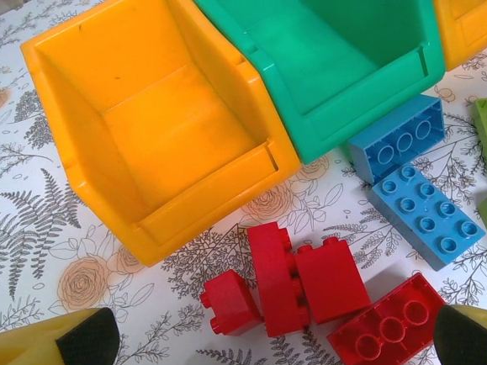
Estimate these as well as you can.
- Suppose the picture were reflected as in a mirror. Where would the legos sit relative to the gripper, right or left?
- left
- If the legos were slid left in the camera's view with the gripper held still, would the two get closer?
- yes
